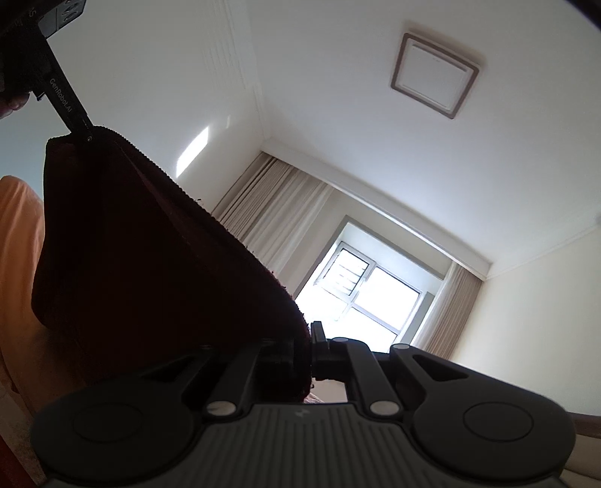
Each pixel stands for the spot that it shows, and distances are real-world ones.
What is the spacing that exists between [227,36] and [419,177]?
88.27 inches

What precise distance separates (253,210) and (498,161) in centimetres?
268.8

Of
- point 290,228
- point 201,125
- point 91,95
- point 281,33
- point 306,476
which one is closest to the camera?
point 306,476

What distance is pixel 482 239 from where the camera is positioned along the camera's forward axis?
8.676 feet

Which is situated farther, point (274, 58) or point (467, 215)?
point (467, 215)

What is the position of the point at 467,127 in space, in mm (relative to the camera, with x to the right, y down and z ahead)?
(1272, -1034, 1698)

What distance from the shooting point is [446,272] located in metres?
3.168

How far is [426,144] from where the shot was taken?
84.01 inches

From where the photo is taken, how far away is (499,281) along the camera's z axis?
2.485 meters

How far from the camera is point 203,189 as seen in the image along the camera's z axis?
9.404ft

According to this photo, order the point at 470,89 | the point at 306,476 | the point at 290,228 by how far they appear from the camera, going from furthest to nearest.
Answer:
the point at 290,228
the point at 470,89
the point at 306,476

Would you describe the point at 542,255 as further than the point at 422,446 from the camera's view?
Yes

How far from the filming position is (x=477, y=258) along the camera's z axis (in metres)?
2.895

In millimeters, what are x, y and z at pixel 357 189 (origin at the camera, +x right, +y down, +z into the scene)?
(650, -848, 3191)

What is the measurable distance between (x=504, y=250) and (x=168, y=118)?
353.4 centimetres

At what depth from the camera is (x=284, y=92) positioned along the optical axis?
250.4cm

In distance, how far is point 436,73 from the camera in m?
1.478

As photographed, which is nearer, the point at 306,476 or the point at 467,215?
the point at 306,476

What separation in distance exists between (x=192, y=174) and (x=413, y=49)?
2273 millimetres

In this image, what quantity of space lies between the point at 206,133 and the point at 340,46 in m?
1.460

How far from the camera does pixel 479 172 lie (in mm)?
1975

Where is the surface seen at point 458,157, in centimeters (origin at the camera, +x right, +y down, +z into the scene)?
(134.0, -89.6, 201.0)

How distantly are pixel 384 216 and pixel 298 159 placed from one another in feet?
4.171
